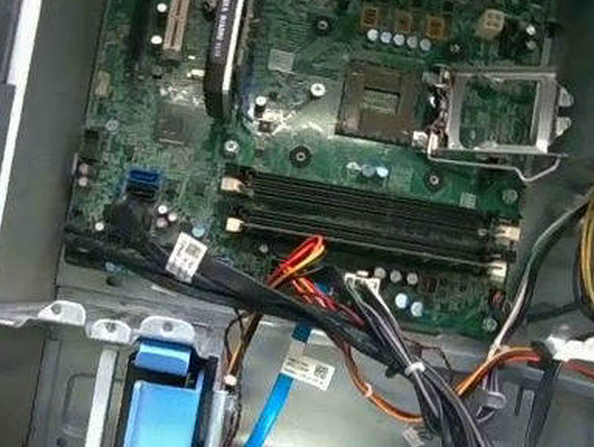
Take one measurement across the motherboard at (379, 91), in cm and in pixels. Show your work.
Real span: about 25.2 cm
Edge pixels: (101, 37), (565, 127)
Span in pixels = sqrt((565 - 101)^2 + (127 - 37)^2) = 473 px
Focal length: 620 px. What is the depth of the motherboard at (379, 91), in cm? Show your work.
Depth = focal length * real span / span in pixels = 620 * 25.2 / 473 = 33.0 cm
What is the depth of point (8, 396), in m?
0.301
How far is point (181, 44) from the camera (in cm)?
32.9
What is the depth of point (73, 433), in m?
0.351
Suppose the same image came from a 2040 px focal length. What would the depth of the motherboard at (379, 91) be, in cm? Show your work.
Depth = focal length * real span / span in pixels = 2040 * 25.2 / 473 = 108.7 cm
